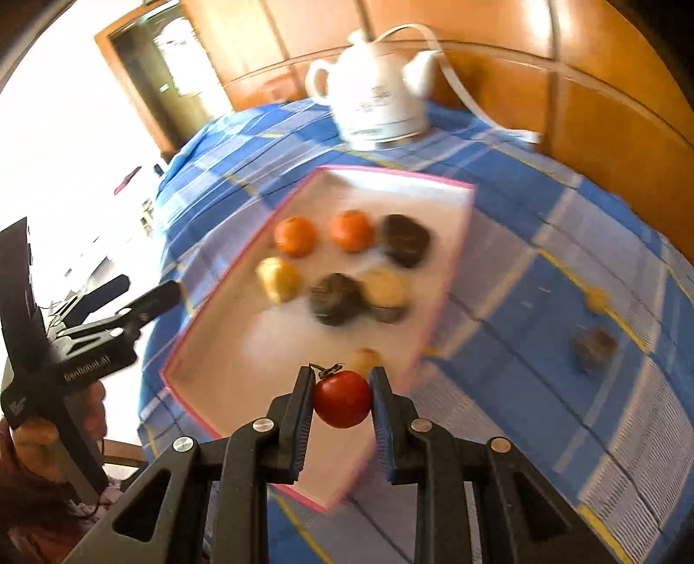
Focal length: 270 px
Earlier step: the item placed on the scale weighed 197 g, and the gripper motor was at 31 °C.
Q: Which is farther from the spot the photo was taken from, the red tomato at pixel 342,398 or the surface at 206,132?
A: Of the two, the red tomato at pixel 342,398 and the surface at 206,132, the farther is the surface at 206,132.
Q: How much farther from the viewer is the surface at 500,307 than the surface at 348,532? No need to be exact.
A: The surface at 500,307 is farther from the camera than the surface at 348,532 by 60 mm.
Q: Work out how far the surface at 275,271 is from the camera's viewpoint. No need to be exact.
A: The depth of the surface at 275,271 is 221 mm.
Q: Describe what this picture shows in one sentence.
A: A black gripper holds a red tomato above a pink-edged tray of fruit-like items on a blue checked cloth, with a white kettle behind and a hand holding another gripper at the left.
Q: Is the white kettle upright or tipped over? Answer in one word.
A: Upright
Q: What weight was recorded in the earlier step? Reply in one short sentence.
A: The recorded weight was 197 g.
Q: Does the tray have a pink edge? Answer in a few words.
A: Yes, it does.
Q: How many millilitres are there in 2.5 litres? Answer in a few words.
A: 2500 millilitres
